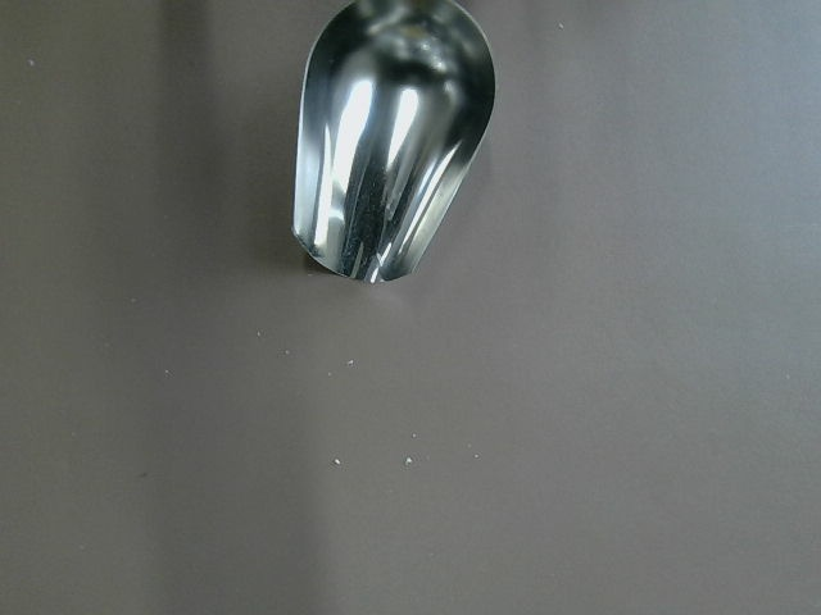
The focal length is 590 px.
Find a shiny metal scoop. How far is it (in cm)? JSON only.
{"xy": [400, 82], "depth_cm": 31.1}
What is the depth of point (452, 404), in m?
0.331
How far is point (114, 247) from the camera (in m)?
0.329
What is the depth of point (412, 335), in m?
0.332
